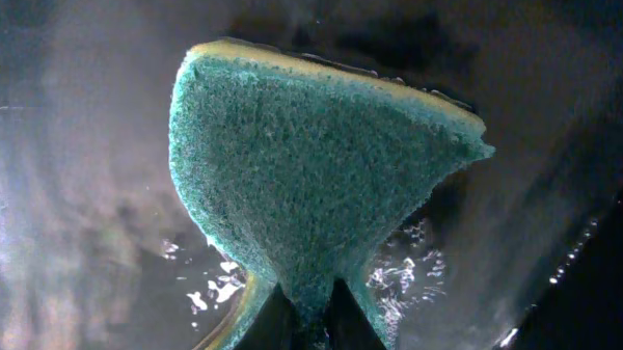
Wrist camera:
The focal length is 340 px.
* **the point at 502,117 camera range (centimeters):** 8.5
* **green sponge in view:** yes
